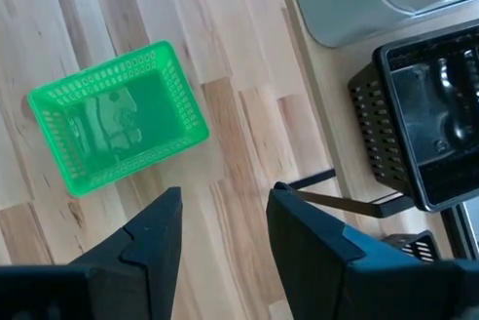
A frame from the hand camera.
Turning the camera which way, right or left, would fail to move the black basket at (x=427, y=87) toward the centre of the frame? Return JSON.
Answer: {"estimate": "left"}
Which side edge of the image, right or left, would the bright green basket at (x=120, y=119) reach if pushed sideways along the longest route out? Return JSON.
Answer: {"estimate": "right"}
